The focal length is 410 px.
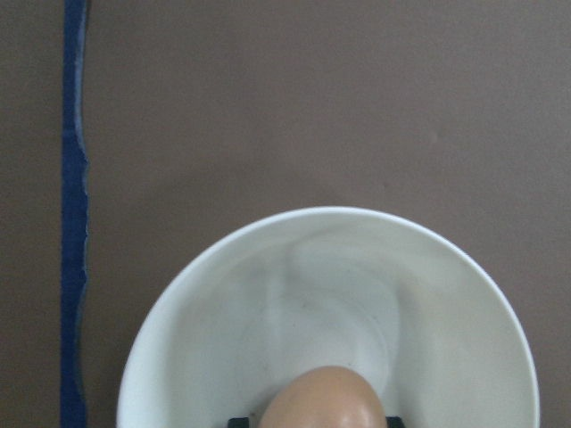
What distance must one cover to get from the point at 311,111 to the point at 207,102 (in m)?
0.04

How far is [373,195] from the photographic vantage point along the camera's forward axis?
16.6cm

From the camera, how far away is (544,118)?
17.2 cm

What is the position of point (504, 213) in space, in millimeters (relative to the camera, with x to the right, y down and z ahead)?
(90, -1, 171)

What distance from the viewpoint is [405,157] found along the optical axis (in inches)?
6.60

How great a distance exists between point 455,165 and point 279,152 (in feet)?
0.24

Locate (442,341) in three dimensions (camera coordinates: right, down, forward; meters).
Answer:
(0.058, 0.046, 0.155)

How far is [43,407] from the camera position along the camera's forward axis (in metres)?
0.16

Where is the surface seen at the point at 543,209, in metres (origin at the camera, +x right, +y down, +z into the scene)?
(0.107, -0.003, 0.172)

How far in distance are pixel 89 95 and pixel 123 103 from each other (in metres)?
0.01

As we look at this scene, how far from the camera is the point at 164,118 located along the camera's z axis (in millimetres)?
160

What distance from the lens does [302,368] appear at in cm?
16.0

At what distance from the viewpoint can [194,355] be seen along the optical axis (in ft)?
0.49

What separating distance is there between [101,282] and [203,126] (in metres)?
0.07

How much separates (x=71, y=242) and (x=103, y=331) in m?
0.04

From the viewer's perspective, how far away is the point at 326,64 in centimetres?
16.5

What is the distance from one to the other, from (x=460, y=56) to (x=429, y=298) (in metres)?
0.10

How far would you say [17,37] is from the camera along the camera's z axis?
0.16 metres
